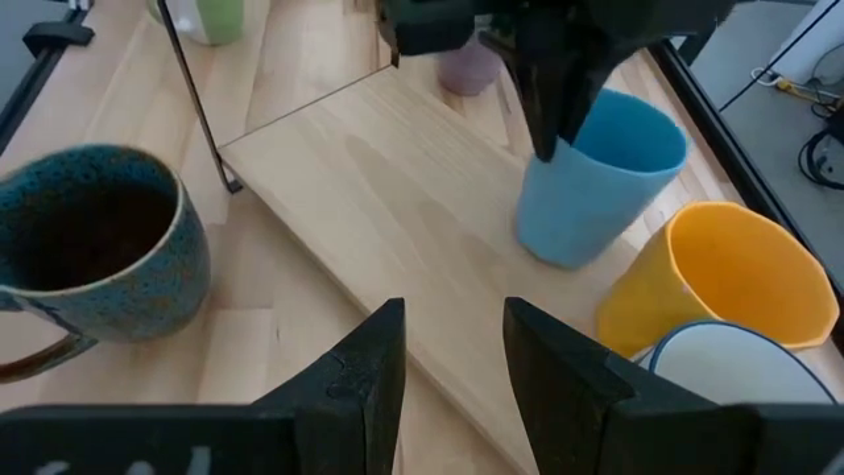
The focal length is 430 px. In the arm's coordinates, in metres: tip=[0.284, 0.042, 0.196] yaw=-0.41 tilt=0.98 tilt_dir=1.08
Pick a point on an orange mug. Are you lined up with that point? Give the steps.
Orange mug: pixel (720, 285)
Spot straight below the gripper: (397, 451)
Gap right in the picture ≈ 0.196 m
Gap up in the picture ≈ 0.083 m
Picture right, in the arm's axes = (cos(yaw), sin(yaw)) = (cos(-0.41), sin(-0.41)) = (0.917, -0.399)
Picture up, in the arm's axes = (-sin(yaw), cos(yaw)) = (0.399, 0.917)
Move = gap right × picture right + gap up × picture up = 0.196 × (0.917, -0.399) + 0.083 × (0.399, 0.917) = (0.213, -0.002) m
Target = tip + move = (0.284, 0.042) + (0.213, -0.002) = (0.497, 0.040) m
Length of the move = √(0.213² + (-0.002)²) = 0.213 m
Lined up (within 0.02 m)? 0.213 ≥ 0.02, so no
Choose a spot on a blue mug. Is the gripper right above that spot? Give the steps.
Blue mug: pixel (596, 174)
Spot straight below the gripper: (397, 451)
Gap right in the picture ≈ 0.101 m
Gap up in the picture ≈ 0.124 m
Picture right, in the arm's axes = (cos(yaw), sin(yaw)) = (cos(-0.41), sin(-0.41)) = (0.917, -0.399)
Picture up, in the arm's axes = (-sin(yaw), cos(yaw)) = (0.399, 0.917)
Move = gap right × picture right + gap up × picture up = 0.101 × (0.917, -0.399) + 0.124 × (0.399, 0.917) = (0.142, 0.073) m
Target = tip + move = (0.284, 0.042) + (0.142, 0.073) = (0.426, 0.115) m
Length of the move = √(0.142² + 0.073²) = 0.160 m
Lined up (within 0.02 m)? 0.160 ≥ 0.02, so no
